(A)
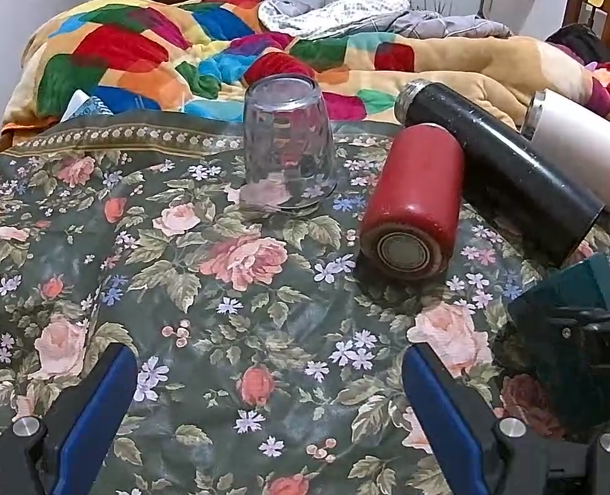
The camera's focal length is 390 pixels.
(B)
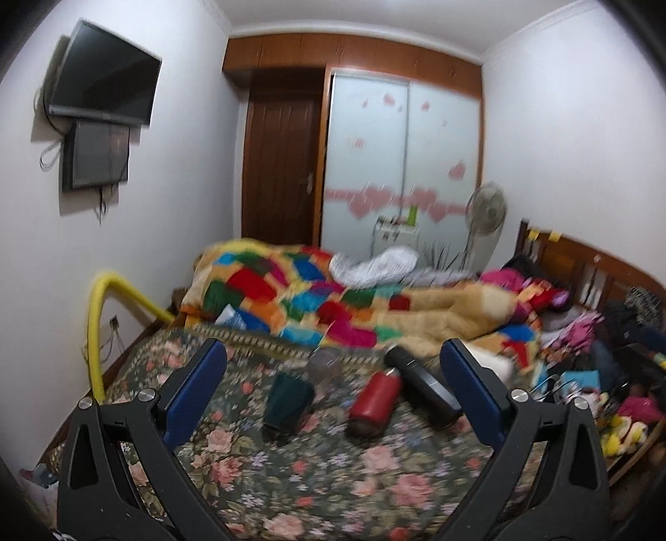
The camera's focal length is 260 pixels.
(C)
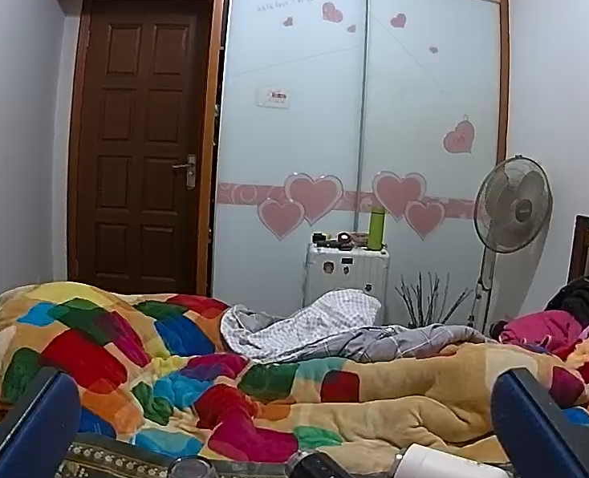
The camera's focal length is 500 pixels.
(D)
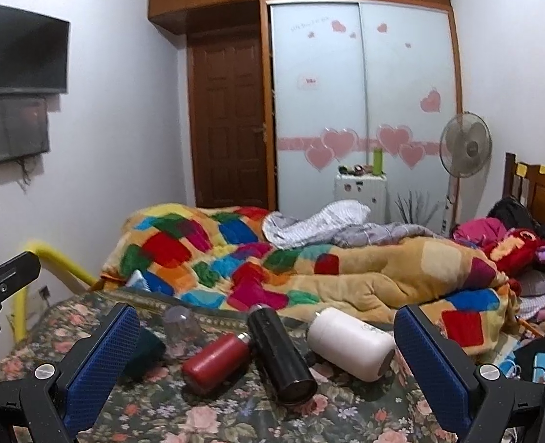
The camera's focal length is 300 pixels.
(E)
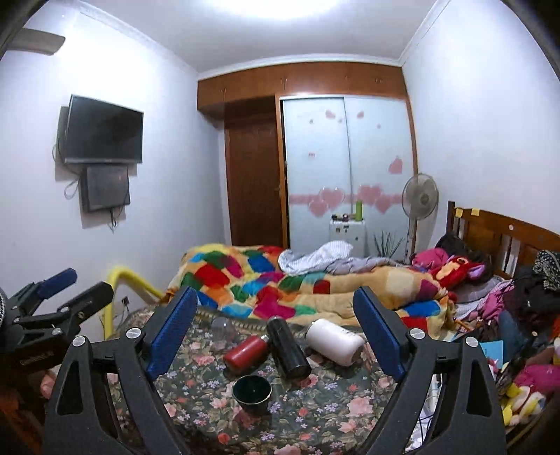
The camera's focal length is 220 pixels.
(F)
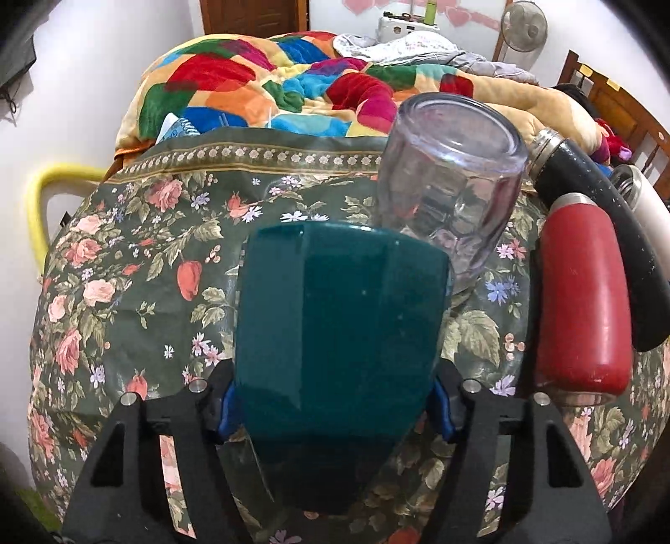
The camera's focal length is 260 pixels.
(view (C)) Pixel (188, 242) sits 2.938 metres from the camera.
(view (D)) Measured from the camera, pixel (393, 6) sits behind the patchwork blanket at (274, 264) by 0.783 metres.
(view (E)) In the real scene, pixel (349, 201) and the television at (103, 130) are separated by 2.314 metres, point to point.
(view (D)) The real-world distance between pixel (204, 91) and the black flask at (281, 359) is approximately 2.892 metres.
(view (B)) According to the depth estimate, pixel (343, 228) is 2.270 metres from the camera.
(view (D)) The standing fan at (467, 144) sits 1.534 metres from the camera.
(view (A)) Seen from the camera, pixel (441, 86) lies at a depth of 0.309 metres.
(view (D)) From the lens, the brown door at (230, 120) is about 2.833 metres away.
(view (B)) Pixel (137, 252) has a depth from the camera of 1.153 metres.
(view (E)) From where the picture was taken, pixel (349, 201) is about 2.205 metres away.
